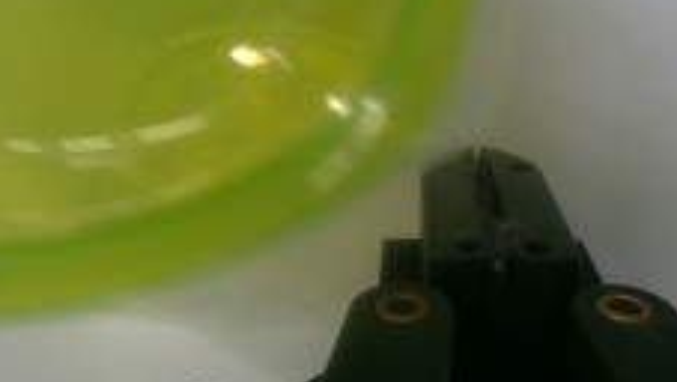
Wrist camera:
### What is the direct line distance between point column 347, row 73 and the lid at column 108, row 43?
about 6.5cm

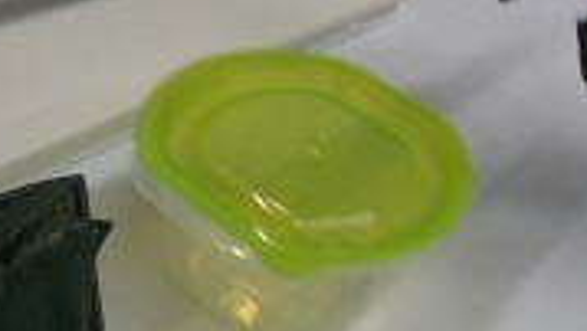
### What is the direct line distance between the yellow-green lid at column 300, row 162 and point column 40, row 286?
about 14.7cm

